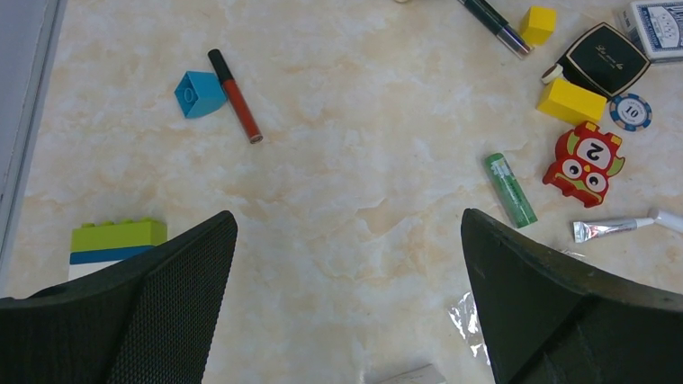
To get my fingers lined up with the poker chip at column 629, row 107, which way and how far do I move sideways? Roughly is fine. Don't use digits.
eleven inches right
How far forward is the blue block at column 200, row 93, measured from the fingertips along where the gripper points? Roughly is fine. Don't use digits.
eight inches
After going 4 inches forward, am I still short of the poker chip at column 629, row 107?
yes
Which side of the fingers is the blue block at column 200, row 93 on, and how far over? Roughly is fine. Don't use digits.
five inches left
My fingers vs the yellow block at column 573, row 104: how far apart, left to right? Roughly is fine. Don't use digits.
eight inches right
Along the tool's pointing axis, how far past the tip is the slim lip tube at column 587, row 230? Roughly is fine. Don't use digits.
four inches
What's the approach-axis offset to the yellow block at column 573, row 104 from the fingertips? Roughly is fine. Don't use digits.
eight inches
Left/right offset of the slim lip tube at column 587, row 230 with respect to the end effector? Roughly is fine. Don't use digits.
eight inches right
